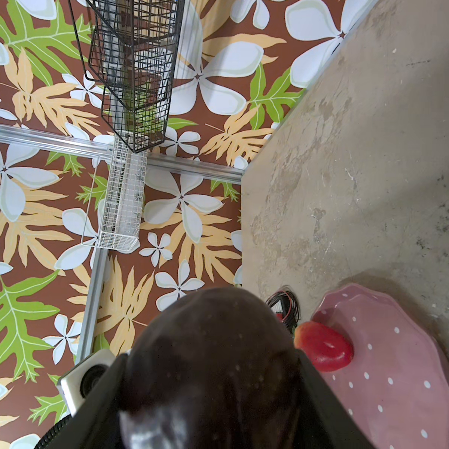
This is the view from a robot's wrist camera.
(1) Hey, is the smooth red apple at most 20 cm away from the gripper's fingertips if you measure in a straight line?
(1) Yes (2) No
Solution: (2)
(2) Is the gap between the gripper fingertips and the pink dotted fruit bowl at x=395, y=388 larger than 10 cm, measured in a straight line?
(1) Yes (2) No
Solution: (1)
